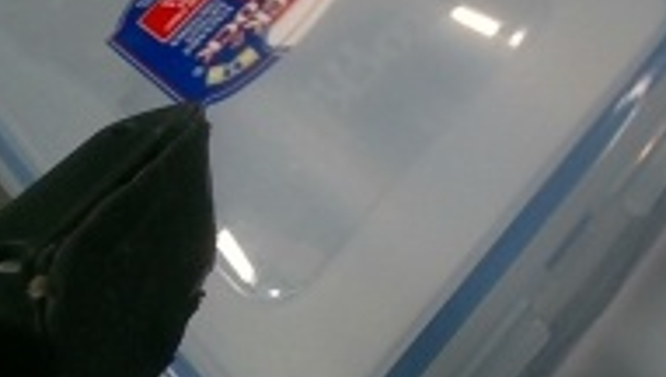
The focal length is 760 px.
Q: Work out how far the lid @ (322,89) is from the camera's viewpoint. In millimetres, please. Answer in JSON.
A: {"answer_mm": 159}
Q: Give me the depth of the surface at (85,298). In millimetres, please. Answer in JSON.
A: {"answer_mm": 71}
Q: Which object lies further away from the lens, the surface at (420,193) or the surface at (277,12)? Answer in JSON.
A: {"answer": "surface at (277,12)"}
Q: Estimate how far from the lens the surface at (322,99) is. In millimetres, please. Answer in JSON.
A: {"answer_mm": 158}
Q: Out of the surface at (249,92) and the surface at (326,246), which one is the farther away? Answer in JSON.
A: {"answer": "surface at (249,92)"}
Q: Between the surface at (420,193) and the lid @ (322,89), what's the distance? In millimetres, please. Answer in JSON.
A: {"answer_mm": 34}
